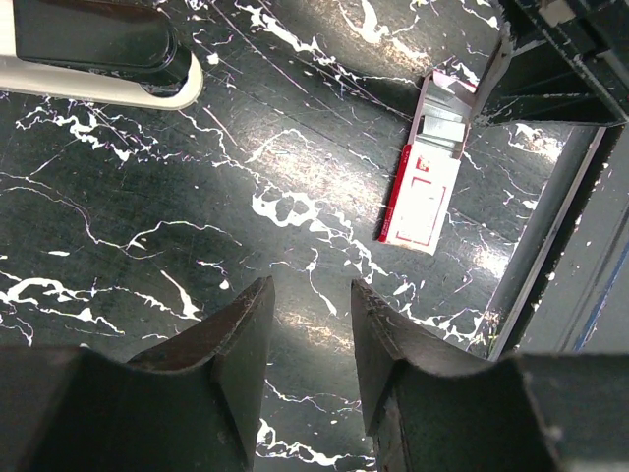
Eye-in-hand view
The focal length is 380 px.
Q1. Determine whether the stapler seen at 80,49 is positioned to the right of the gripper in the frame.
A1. Nope.

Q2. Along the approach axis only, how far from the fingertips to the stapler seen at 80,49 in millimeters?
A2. 80

